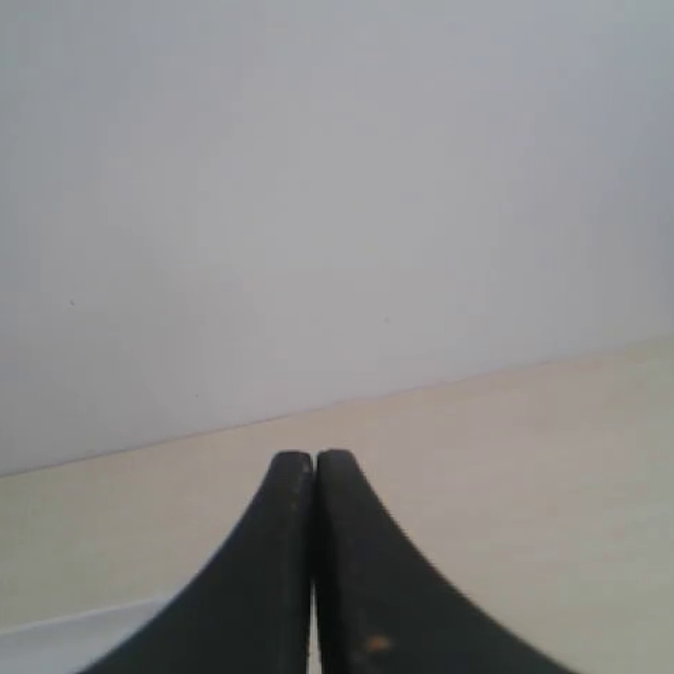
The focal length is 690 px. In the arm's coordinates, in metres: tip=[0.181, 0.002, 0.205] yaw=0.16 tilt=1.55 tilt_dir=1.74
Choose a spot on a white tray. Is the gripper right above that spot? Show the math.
White tray: pixel (62, 645)
Spot straight below the gripper: below the picture
Error right in the picture ≈ -0.213 m
Error up in the picture ≈ 0.244 m
Picture right, in the arm's axes = (cos(yaw), sin(yaw)) = (cos(0.16), sin(0.16)) = (0.987, 0.159)
Picture up, in the arm's axes = (-sin(yaw), cos(yaw)) = (-0.159, 0.987)
Move = error right · picture right + error up · picture up = -0.213 · (0.987, 0.159) + 0.244 · (-0.159, 0.987) = (-0.249, 0.207) m
Target = tip + move = (0.181, 0.002) + (-0.249, 0.207) = (-0.068, 0.209) m
Length of the move = √((-0.249)² + 0.207²) = 0.324 m
Lined up (within 0.02 m)? 0.324 ≥ 0.02, so no
